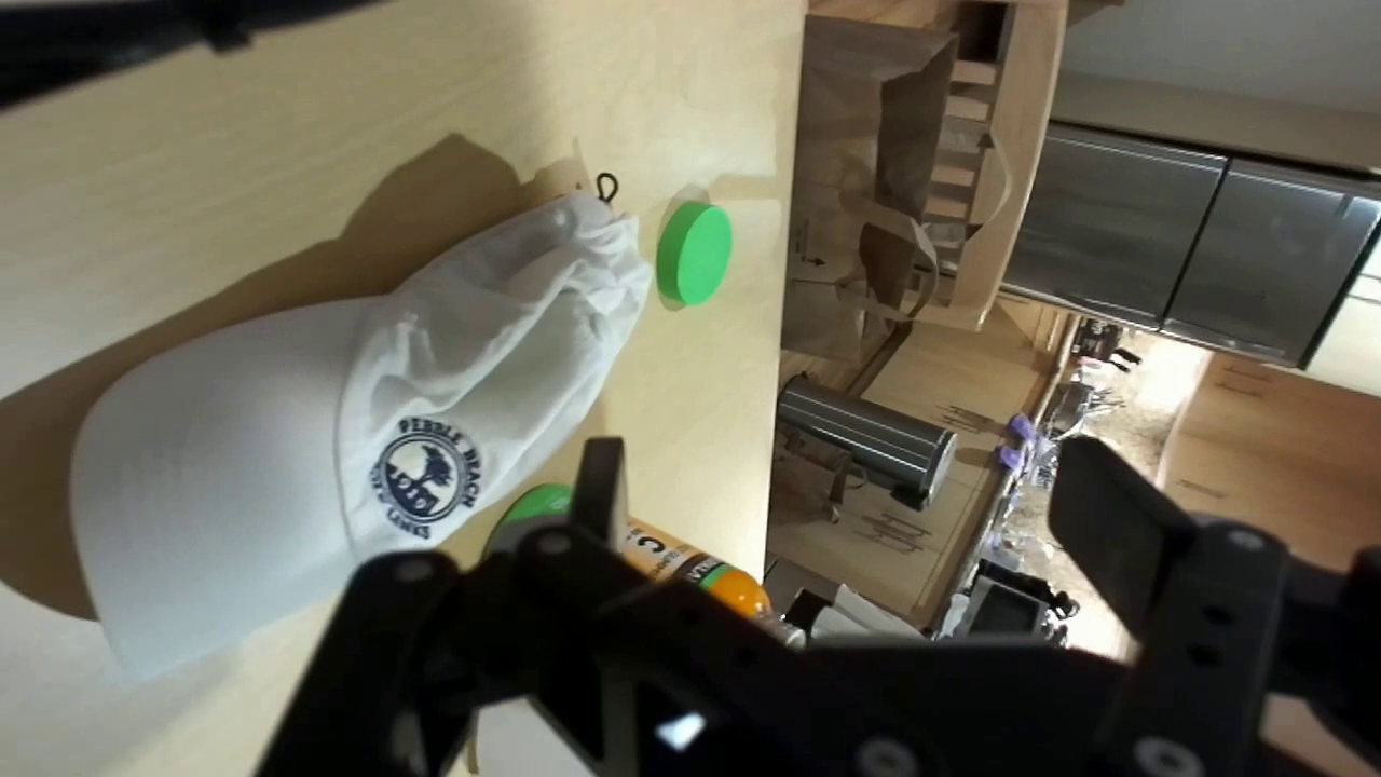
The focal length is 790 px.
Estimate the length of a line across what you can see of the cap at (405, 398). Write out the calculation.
Physical size ≈ 27.7 cm
Edge pixels: (77, 554), (650, 283)
Size in pixels = √((650 - 77)² + (554 - 283)²) = 634 px
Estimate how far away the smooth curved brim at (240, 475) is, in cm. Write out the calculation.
Physical size ≈ 10.1 cm
Edge pixels: (190, 344), (292, 610)
Size in pixels = √((292 - 190)² + (610 - 344)²) = 285 px
Depth = focal length · physical size / size in pixels = 790 · 10.1 / 285 = 28.0 cm
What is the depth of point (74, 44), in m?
0.221
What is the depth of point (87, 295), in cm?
24.3
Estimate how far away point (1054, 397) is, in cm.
378.8
